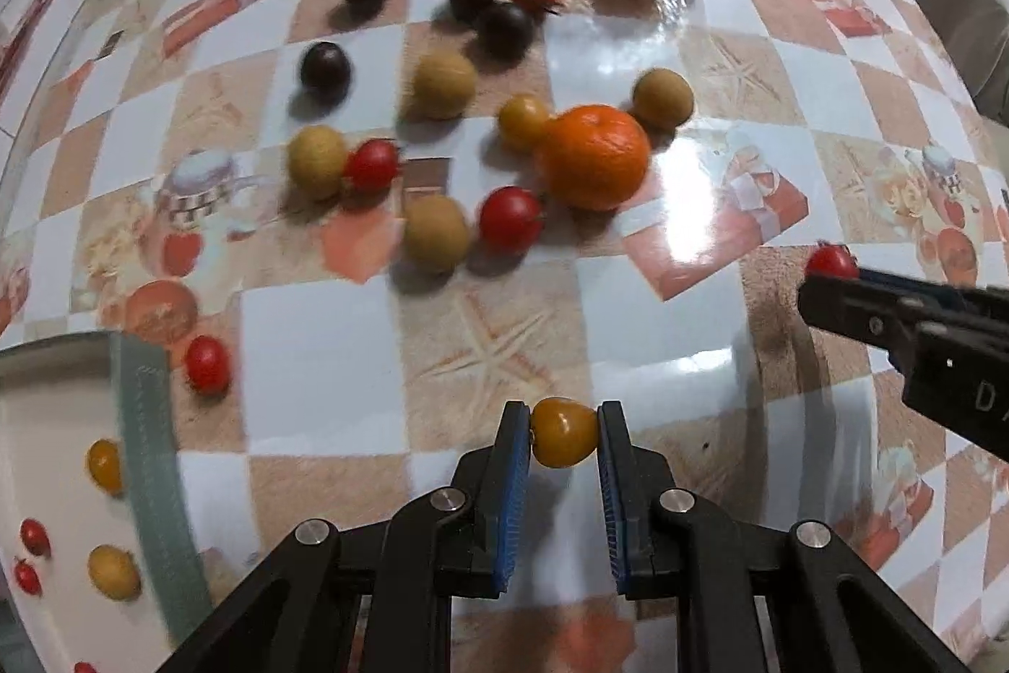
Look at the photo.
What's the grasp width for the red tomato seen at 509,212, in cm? 2.1cm
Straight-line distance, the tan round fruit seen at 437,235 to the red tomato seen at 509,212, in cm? 2.4cm
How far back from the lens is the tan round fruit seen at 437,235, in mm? 136mm
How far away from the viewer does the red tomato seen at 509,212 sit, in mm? 141mm
